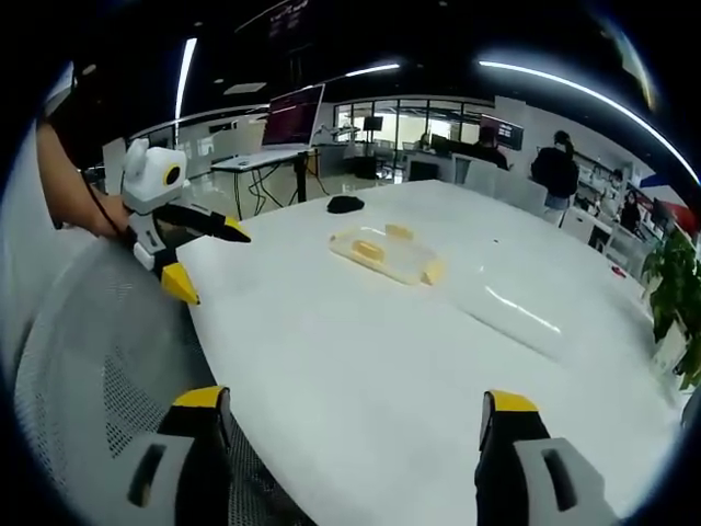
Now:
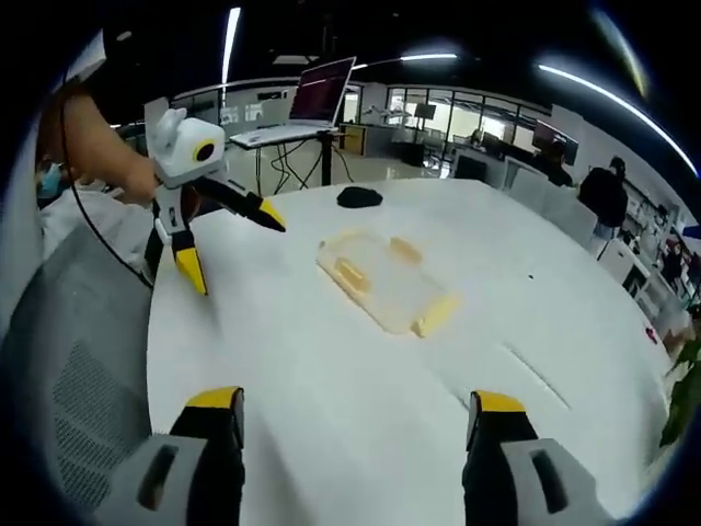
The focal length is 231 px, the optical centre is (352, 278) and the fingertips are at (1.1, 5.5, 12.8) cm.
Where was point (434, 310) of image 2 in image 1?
[434, 267]
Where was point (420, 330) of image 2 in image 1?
[428, 280]
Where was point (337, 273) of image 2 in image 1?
[355, 253]
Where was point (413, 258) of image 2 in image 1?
[406, 236]
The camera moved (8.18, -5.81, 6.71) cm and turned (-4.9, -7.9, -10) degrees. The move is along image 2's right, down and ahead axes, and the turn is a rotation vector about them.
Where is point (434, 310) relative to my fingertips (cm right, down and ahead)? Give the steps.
Match in image 1: (434, 267)
Lens distortion: small
With the camera's turn undone = (434, 267) rotated by (4.9, 7.9, 10) degrees = (475, 264)
Parallax in y = 264 - 310 = -46 px
Pixels from centre = 264 - 278 = -14 px
Depth = (focal length * move down - pixels from centre * move ahead) / parallax = (231 * (-5.81) - (-14) * 6.71) / (-46) = (-1342.11 - (-93.94)) / (-46) = -1248.17 / (-46) = 27.1 cm
Right of the camera ~ 10.3 cm
Down from the camera ~ 3.9 cm
Offset = (right, down, depth) - fingertips = (10.3, 3.9, 27.1) - (1.1, 5.5, 12.8) = (9.2, -1.6, 14.3) cm
If I closed now, would that point be between the fingertips? no
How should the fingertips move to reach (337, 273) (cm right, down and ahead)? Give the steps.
Match in image 1: (355, 253)
Lens distortion: small
With the camera's turn undone = (355, 253) rotated by (4.9, 7.9, 10) degrees = (393, 236)
Parallax in x = 393 - 337 = 56 px
Pixels from centre = 393 - 352 = 41 px
Depth = (focal length * move right - pixels from centre * move ahead) / parallax = (231 * 8.18 - 41 * 6.71) / 56 = (1889.58 - 275.11) / 56 = 1614.47 / 56 = 28.8 cm
Right of the camera = (x - centre x) * depth / focal length = (337 - 352) * 28.8 / 231 = -1.9 cm
Down from the camera = (y - centre y) * depth / focal length = (273 - 278) * 28.8 / 231 = -0.6 cm
Offset = (right, down, depth) - fingertips = (-1.9, -0.6, 28.8) - (1.1, 5.5, 12.8) = (-3.0, -6.1, 16.0) cm
If I closed now, would that point be between the fingertips? no
